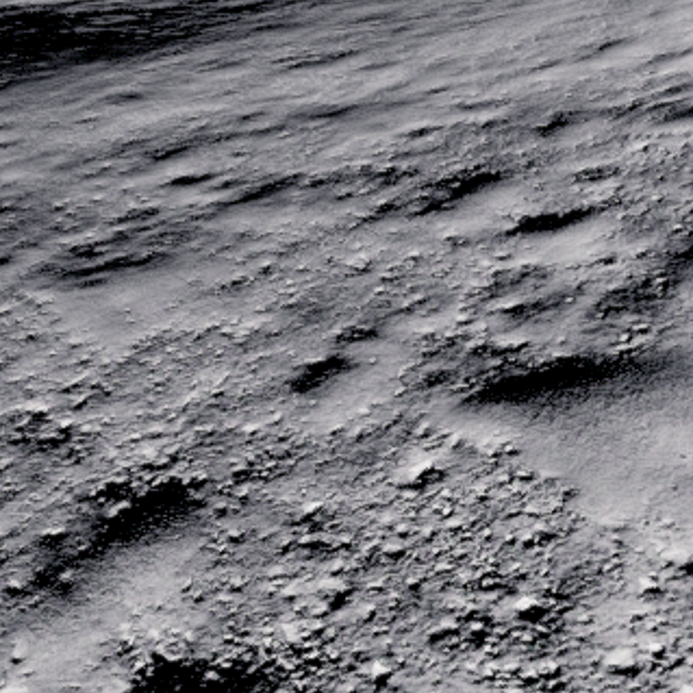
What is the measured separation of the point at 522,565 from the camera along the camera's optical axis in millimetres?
3152

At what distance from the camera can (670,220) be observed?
5.13 metres

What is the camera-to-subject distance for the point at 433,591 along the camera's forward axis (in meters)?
3.14

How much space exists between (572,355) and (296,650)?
2.20 metres

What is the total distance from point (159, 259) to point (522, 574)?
4.24m

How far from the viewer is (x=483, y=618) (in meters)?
3.00

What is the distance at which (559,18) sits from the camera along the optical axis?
1030 centimetres

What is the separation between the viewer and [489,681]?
111 inches

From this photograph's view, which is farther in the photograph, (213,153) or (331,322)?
(213,153)

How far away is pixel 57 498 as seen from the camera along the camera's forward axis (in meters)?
3.97

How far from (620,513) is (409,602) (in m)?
0.98

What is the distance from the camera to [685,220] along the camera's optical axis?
5079mm

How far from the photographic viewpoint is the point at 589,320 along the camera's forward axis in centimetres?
439

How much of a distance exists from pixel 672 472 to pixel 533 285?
177 cm

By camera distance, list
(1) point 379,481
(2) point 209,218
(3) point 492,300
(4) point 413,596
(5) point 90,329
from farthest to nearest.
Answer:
1. (2) point 209,218
2. (5) point 90,329
3. (3) point 492,300
4. (1) point 379,481
5. (4) point 413,596

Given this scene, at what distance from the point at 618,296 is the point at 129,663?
3.38m

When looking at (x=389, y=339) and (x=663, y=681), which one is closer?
(x=663, y=681)

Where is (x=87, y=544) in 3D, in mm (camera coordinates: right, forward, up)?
(-1339, 3686, -982)

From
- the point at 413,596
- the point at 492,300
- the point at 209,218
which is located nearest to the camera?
the point at 413,596

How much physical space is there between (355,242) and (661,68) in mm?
4578

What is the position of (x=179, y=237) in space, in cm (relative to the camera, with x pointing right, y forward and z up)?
(-161, 647, 106)

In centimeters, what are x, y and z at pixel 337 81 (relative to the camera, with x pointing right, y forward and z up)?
(-13, 983, 395)

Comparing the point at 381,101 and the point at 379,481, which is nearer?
the point at 379,481
